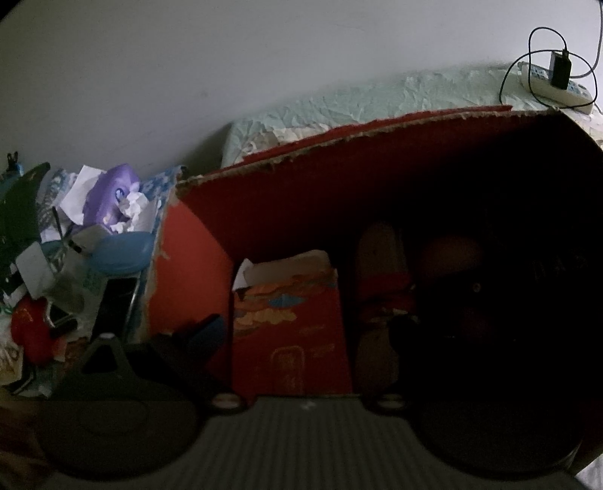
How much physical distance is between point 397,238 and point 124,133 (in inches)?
22.74

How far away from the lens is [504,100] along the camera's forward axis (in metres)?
0.348

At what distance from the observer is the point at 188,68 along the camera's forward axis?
15.35 inches

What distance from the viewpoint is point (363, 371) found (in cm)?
16.4

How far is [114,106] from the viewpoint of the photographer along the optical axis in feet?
1.317

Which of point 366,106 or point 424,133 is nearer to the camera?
point 424,133

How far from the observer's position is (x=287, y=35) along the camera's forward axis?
0.373 m

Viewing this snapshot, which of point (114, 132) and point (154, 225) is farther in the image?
point (114, 132)

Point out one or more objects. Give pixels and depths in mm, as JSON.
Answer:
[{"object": "bed", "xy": [377, 102], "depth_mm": 408}, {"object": "red box", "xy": [196, 271], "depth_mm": 169}, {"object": "patterned red packet", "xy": [290, 332], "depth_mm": 183}]

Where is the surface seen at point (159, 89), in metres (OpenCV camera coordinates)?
(-0.284, -0.304, 0.406)

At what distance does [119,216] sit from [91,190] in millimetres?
87

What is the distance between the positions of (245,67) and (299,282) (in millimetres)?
420

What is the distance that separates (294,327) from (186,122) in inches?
19.12

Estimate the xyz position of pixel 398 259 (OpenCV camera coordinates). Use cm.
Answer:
(6.3, 0.7, 19.1)

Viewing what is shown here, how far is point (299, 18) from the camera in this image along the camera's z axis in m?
0.348

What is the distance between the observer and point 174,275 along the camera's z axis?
143 millimetres

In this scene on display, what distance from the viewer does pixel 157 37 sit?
0.323 meters

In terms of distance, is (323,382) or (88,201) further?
(88,201)
